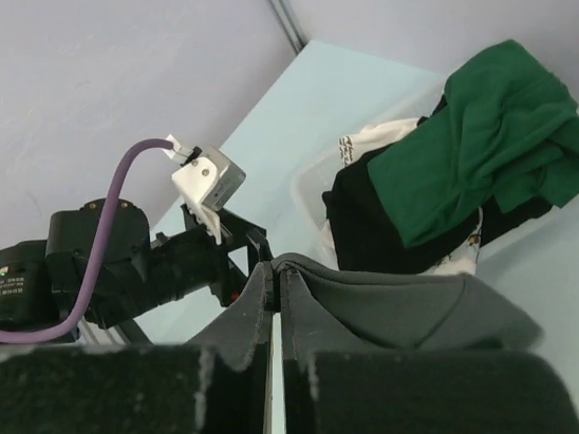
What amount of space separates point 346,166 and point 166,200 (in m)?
0.468

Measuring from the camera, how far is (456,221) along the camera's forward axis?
45.6 cm

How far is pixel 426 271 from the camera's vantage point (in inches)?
18.87

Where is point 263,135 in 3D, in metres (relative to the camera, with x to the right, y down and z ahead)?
(-0.054, -0.168, 0.858)

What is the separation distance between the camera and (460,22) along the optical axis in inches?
24.55

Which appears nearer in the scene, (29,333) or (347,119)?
(29,333)

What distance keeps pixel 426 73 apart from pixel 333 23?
223mm

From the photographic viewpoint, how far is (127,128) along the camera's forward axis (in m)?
0.788

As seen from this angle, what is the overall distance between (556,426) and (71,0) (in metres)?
0.786

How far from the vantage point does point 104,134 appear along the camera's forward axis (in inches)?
30.02

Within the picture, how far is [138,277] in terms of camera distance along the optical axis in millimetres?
312

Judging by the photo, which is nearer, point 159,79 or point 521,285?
point 521,285

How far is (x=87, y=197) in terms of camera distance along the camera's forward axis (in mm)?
798

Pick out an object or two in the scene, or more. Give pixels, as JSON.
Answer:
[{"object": "grey cloth", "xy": [393, 314]}]

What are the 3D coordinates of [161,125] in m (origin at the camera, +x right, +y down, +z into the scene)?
(-0.261, -0.186, 0.834)

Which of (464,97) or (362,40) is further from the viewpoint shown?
(362,40)

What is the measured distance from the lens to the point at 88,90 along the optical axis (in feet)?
2.328
